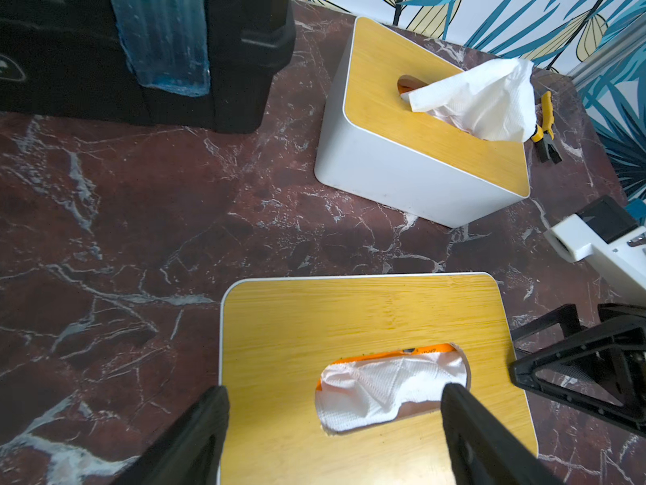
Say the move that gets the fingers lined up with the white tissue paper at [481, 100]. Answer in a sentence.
Lining the jaws up with the white tissue paper at [481, 100] requires a translation of 12.8 centimeters to the right and 8.4 centimeters up.

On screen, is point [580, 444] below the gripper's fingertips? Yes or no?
Yes.

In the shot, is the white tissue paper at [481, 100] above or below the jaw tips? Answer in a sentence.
In the shot, the white tissue paper at [481, 100] is above the jaw tips.

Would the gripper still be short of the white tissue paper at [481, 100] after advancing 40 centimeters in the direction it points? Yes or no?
no

